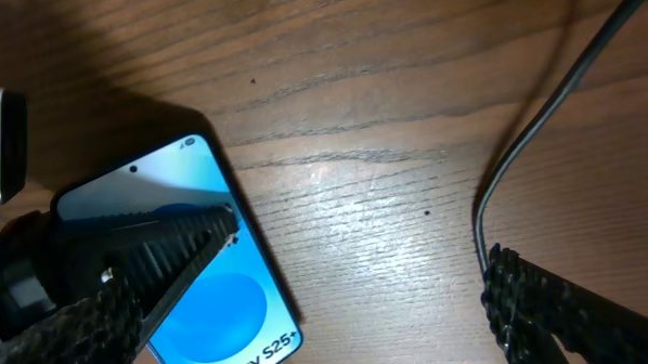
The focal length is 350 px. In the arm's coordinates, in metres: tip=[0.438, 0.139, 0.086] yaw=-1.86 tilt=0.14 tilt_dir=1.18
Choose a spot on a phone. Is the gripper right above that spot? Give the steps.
Phone: pixel (230, 324)
Where the gripper would land: (324, 163)
Gap right in the picture ≈ -0.049 m
Gap up in the picture ≈ -0.092 m
Picture right, in the arm's axes = (cos(yaw), sin(yaw)) = (cos(-1.86), sin(-1.86)) = (-0.285, -0.958)
Picture up, in the arm's axes = (-sin(yaw), cos(yaw)) = (0.958, -0.285)
Move = gap right * picture right + gap up * picture up = -0.049 * (-0.285, -0.958) + (-0.092) * (0.958, -0.285) = (-0.074, 0.073) m
Target = tip + move = (0.438, 0.139) + (-0.074, 0.073) = (0.364, 0.212) m
Distance to move = sqrt((-0.074)^2 + 0.073^2) = 0.104 m
Lined up (within 0.02 m)? 0.104 >= 0.02, so no
